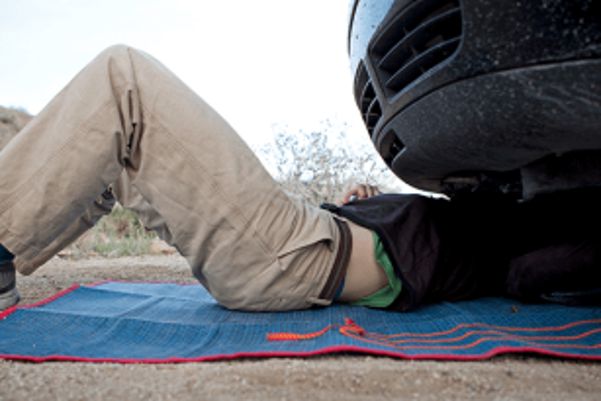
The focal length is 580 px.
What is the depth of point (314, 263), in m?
0.956
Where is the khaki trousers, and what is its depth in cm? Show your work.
Position in the image: (157, 182)
Edge pixels: (12, 139), (333, 253)
Size in pixels = sqrt((333 - 12)**2 + (253 - 139)**2) = 341 px
Actual size ~ 52.1 cm
Depth = focal length * actual size / size in pixels = 580 * 52.1 / 341 = 88.6 cm
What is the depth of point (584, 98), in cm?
66.8
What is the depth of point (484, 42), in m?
0.707
